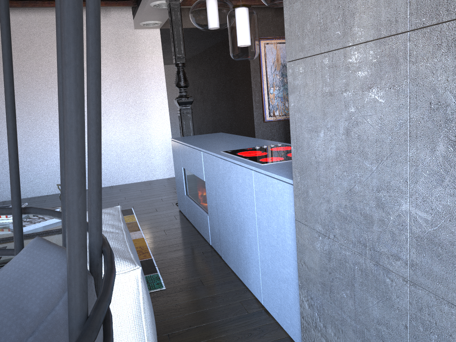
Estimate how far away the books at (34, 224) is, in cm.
299.7
